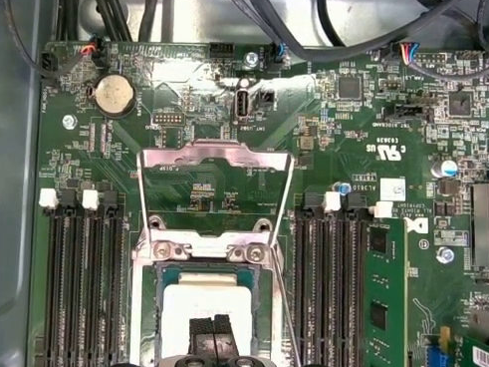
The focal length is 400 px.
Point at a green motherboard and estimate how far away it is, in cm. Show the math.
Pixel: (328, 177)
Edge pixels: (35, 220), (481, 228)
Size in the image = √((481 - 35)² + (228 - 220)²) = 446 px
Real size ≈ 22.5 cm
Depth = focal length · real size / size in the image = 400 · 22.5 / 446 = 20.2 cm
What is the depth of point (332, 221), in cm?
19.6
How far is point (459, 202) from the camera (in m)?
0.200
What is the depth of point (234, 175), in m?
0.203
